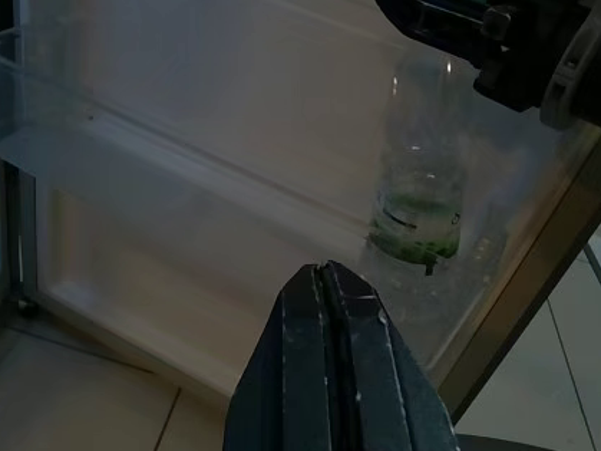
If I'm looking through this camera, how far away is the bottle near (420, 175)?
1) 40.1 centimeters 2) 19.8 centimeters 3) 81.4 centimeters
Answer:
1
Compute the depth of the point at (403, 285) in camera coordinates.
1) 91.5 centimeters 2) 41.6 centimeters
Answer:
2
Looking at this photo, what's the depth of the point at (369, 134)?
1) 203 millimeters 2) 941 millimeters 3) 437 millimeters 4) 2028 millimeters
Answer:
3
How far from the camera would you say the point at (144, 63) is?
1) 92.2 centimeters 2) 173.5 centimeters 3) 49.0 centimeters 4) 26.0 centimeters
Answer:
3
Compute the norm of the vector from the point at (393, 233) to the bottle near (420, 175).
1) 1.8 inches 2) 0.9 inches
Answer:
1
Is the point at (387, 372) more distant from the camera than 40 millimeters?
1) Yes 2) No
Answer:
1
